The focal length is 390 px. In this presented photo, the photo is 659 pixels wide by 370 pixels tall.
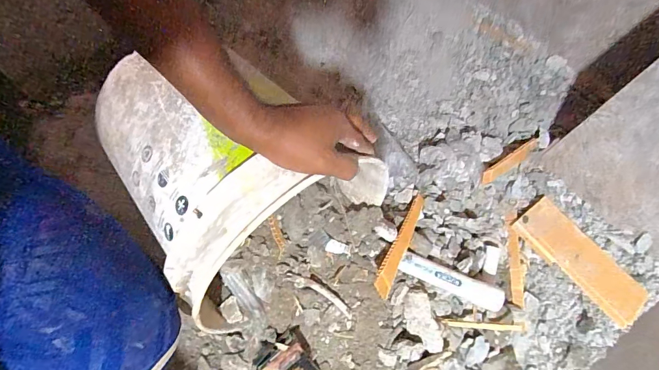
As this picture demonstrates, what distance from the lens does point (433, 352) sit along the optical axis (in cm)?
55.6

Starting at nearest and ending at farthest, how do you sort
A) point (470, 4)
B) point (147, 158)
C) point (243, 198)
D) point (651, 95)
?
point (243, 198), point (147, 158), point (651, 95), point (470, 4)

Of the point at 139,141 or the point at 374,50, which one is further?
the point at 374,50

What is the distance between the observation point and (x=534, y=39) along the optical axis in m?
0.88

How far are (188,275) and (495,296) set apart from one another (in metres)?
0.44

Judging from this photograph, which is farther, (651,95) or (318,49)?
(318,49)

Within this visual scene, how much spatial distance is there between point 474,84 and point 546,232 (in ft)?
1.10

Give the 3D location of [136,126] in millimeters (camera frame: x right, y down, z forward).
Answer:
(-237, -71, 473)

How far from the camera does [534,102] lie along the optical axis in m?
0.82

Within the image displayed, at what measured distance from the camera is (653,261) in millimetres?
680

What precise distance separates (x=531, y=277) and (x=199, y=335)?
57.4 cm

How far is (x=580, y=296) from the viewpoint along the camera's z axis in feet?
2.17

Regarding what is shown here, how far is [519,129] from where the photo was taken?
2.570 feet

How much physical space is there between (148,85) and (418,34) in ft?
2.04

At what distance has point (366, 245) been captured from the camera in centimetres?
58.4

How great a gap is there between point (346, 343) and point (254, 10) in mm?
716

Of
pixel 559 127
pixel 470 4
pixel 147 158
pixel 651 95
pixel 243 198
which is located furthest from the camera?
pixel 470 4

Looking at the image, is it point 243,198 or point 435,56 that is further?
point 435,56

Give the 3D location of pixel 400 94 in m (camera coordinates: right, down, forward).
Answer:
(0.147, -0.189, 0.805)

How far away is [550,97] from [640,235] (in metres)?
0.33

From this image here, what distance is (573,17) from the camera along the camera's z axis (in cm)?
80.3

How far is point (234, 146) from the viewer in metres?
0.41

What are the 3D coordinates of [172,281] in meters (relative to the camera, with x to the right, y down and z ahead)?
(-0.166, 0.102, 0.410)
